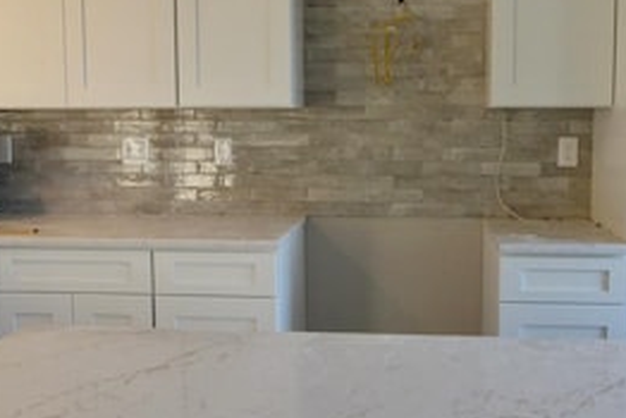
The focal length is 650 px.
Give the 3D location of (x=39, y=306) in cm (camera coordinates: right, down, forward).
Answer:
(-96, 34, 243)

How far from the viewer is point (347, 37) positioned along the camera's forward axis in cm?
265

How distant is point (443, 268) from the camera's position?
2.71 metres

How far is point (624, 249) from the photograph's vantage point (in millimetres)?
2110

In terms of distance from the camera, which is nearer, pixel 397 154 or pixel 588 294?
pixel 588 294

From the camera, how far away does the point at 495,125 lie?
262 cm

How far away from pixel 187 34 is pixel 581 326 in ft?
5.79

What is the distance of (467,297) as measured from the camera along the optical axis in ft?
8.88

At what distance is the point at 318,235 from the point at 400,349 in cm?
163

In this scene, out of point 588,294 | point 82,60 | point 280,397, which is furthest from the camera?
point 82,60

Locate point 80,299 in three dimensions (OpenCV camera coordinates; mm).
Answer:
(-809, 313, 2405)

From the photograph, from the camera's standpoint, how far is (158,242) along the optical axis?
7.66ft

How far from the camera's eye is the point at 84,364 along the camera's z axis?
3.74 feet

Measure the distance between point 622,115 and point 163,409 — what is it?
1883 millimetres

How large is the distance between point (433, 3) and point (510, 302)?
123 centimetres

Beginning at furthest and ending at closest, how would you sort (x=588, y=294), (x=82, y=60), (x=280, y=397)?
(x=82, y=60) → (x=588, y=294) → (x=280, y=397)

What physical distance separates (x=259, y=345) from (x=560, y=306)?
135 cm

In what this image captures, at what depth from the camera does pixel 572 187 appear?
2.61 m

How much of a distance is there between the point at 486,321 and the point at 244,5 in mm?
1509

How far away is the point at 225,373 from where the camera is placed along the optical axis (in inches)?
42.6

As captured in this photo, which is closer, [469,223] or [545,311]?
[545,311]

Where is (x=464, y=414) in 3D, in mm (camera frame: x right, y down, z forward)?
(215, 284, 912)

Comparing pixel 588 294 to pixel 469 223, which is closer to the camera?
pixel 588 294
